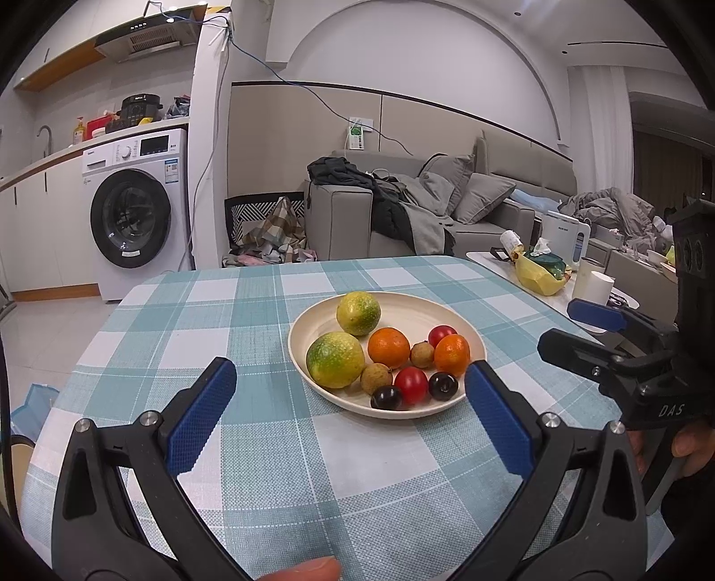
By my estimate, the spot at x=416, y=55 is 1.52 m from the camera.
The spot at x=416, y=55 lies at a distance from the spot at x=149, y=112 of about 1.88 m.
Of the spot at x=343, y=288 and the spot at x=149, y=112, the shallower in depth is the spot at x=343, y=288.
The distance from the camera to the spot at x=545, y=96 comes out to 1.95 m.
